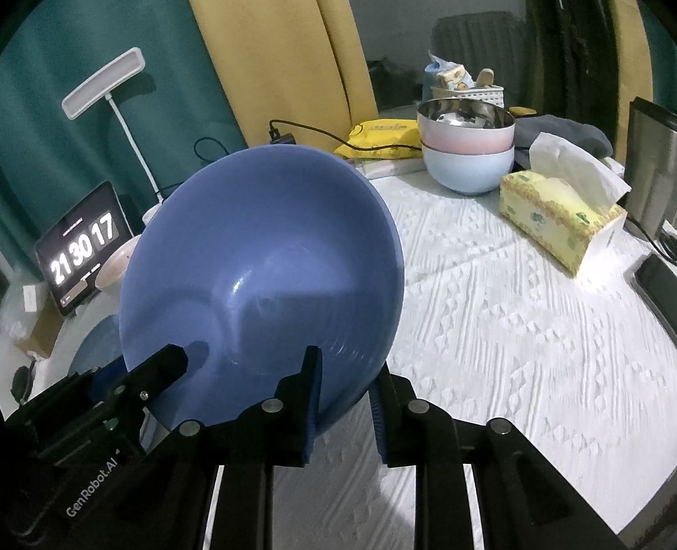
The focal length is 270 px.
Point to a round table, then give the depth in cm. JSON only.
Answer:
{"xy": [523, 329], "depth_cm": 16.5}

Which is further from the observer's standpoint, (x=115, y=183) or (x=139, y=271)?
(x=115, y=183)

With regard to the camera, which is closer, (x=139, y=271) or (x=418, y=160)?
(x=139, y=271)

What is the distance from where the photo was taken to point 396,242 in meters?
0.108

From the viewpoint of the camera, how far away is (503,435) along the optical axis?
0.186 feet

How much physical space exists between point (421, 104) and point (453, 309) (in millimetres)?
243

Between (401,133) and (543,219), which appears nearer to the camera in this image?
(543,219)

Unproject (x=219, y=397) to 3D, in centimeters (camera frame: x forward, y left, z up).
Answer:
(14.5, 7.4, -7.5)

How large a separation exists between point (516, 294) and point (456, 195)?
0.163 m

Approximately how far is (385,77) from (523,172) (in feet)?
1.677

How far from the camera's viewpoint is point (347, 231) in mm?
153

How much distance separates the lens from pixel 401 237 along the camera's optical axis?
0.277m

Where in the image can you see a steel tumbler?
(655, 169)

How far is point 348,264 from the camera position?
162 mm

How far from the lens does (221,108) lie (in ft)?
1.240

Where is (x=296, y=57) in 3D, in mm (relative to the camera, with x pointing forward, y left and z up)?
(308, 63, 322)

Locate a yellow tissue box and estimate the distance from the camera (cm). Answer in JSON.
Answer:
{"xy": [562, 218], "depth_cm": 16.7}

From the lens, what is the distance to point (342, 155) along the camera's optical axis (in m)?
0.396

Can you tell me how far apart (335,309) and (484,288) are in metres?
0.128

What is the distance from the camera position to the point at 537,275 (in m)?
0.191
